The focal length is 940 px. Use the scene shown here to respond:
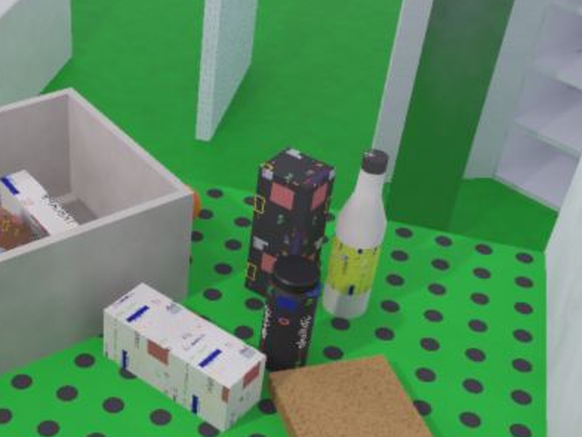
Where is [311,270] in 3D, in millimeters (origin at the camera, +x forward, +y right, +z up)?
(1081, 23, -59)

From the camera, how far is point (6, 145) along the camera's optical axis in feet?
4.174

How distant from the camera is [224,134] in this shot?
2.930 m

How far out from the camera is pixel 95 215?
135.0 cm

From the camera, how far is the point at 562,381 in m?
1.115

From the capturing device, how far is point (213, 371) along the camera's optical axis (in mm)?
1031

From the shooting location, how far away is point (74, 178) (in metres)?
1.367

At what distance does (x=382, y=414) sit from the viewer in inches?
42.50

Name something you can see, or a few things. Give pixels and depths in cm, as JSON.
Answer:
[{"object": "jar", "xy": [289, 313], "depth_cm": 107.8}, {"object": "bottle", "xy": [357, 242], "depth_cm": 117.3}]

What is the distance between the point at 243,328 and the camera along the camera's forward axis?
1.204 metres

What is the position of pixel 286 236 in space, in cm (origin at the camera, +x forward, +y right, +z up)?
(118.4, -0.6, -2.2)
